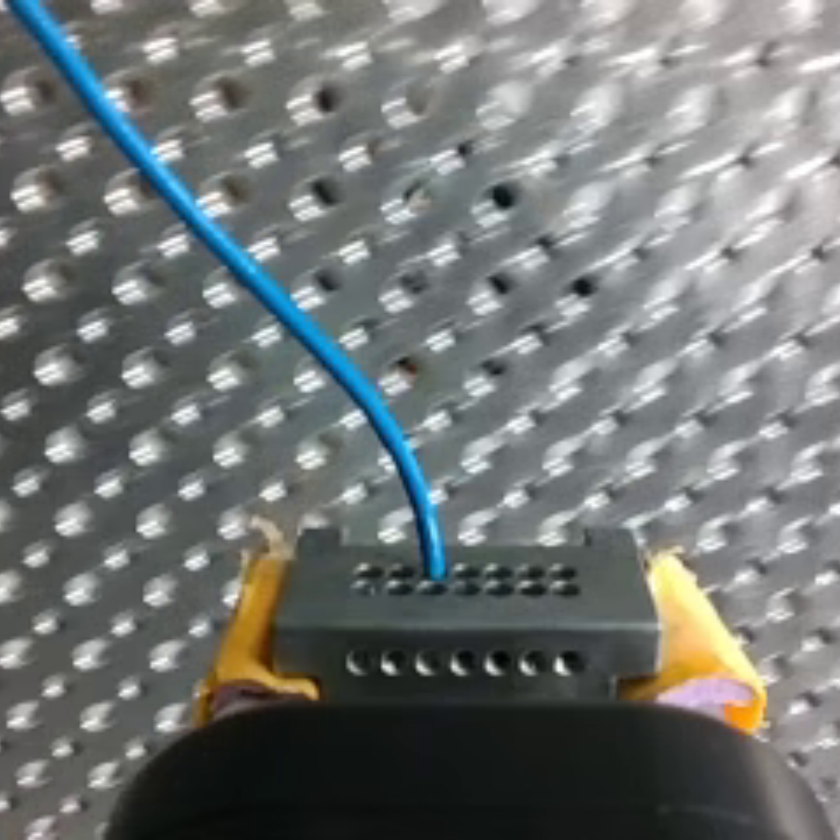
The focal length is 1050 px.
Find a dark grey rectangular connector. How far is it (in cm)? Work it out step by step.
Position in the image: (474, 607)
Edge pixels: (275, 613), (656, 618)
Size in pixels = sqrt((656 - 275)**2 + (618 - 613)**2) = 381 px
Real size ~ 4.1 cm
Distance from the camera = focal length * real size / size in pixels = 1050 * 4.1 / 381 = 11.3 cm
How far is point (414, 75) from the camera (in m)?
0.221
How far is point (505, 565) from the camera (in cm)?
12.2
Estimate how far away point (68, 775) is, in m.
0.298
